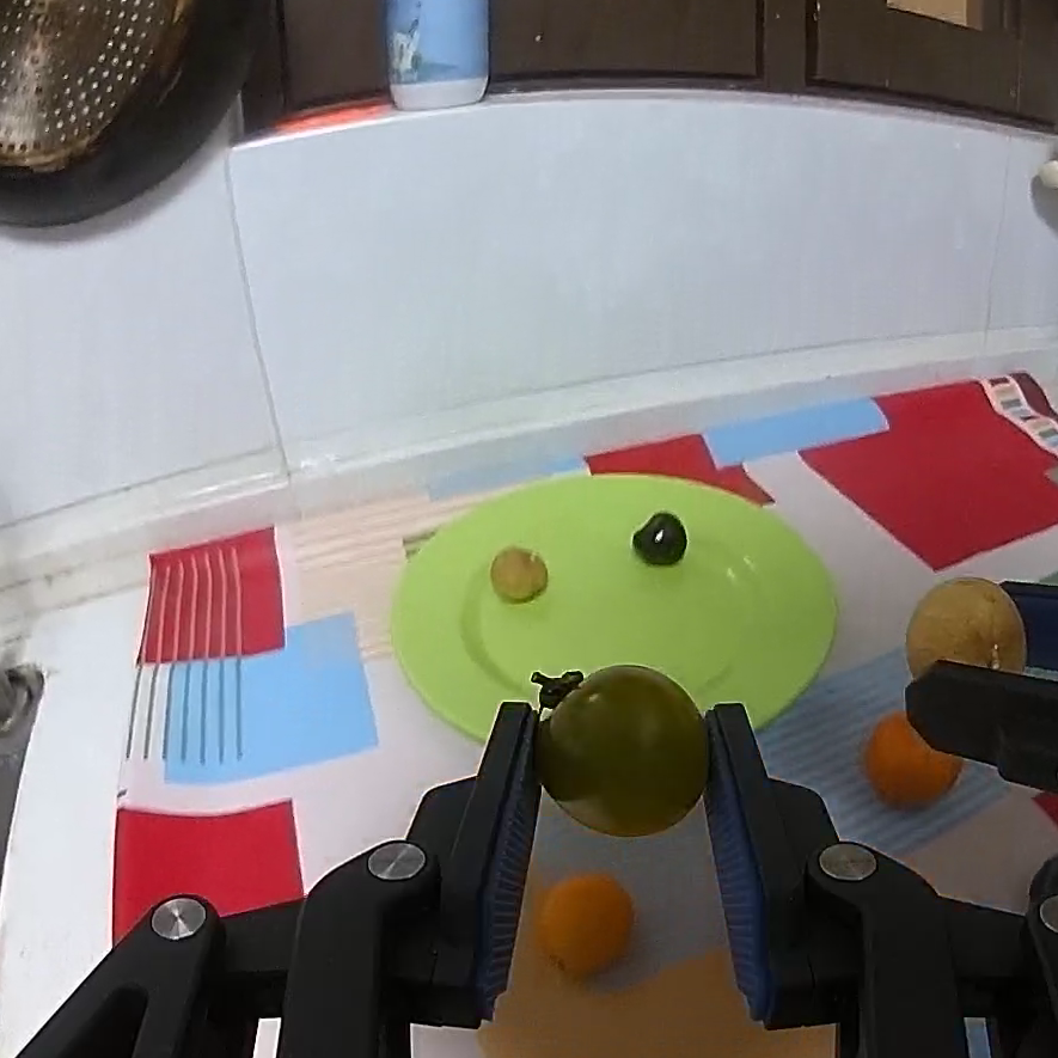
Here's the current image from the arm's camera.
After a pan to centre the green plate near (748, 646) that stops halfway, on which side of centre does the green plate near (748, 646) remain, left or right? -> right
Suppose the green plate near (748, 646) moved straight down the image without any sideways drift. Would it end up in the right half of the frame? -> yes
